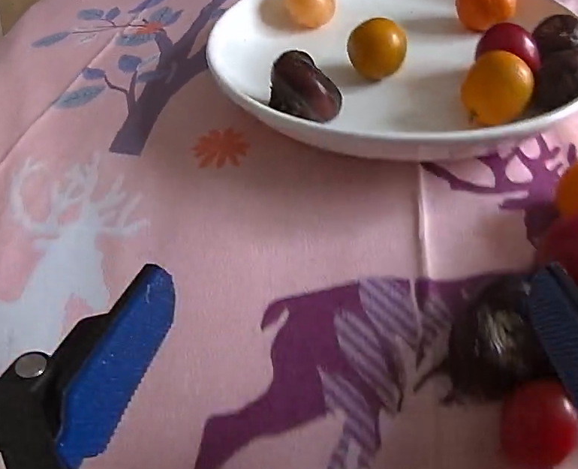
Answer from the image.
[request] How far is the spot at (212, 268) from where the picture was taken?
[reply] about 20.2 cm
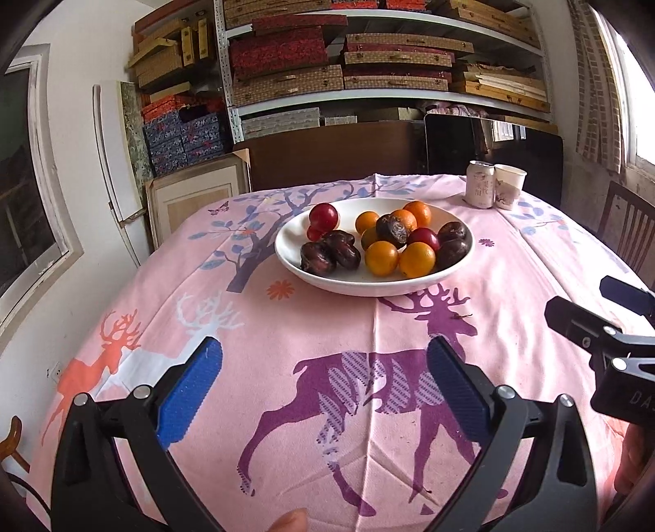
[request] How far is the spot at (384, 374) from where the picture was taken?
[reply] about 18.1 cm
